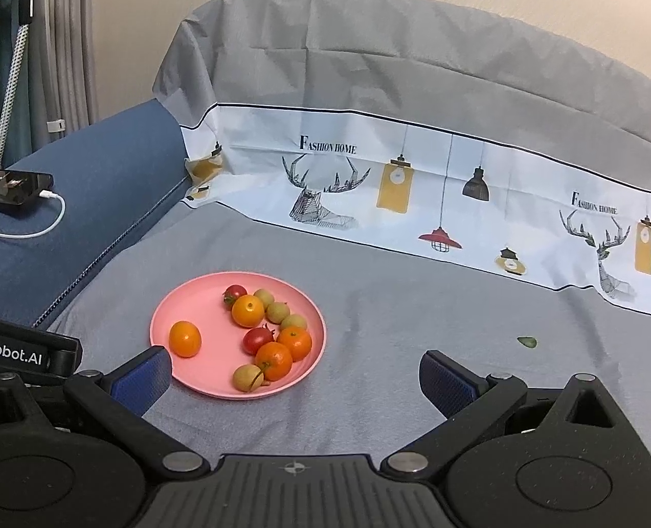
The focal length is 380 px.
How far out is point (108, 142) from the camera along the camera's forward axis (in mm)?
521

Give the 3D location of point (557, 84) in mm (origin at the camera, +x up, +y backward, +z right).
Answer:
(379, -646, 504)

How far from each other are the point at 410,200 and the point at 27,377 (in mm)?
716

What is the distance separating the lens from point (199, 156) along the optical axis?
0.673 meters

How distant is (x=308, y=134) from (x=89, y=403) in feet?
2.419

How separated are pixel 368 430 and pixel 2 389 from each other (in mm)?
342

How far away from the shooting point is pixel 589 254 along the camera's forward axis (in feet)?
2.088

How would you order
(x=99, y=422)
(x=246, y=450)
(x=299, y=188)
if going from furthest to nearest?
(x=299, y=188), (x=246, y=450), (x=99, y=422)

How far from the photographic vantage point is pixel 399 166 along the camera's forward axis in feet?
2.423

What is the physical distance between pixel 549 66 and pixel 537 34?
0.073m

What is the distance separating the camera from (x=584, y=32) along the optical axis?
2.146 feet

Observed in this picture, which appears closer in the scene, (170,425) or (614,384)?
(170,425)

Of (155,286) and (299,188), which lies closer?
(155,286)

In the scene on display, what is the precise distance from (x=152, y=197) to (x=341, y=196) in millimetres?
352

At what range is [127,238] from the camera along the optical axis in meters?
0.531

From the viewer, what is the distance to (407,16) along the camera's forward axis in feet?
2.097

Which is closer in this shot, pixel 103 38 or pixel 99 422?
pixel 99 422

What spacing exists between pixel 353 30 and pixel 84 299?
666 millimetres

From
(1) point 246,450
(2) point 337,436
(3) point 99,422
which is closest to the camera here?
(3) point 99,422

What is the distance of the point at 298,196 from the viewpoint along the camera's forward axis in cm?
72.2

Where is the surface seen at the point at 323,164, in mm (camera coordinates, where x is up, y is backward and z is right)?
(200, -750, -3)

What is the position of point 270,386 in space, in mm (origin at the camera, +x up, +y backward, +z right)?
(-126, -377, -55)

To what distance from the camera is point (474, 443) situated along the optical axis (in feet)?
0.214
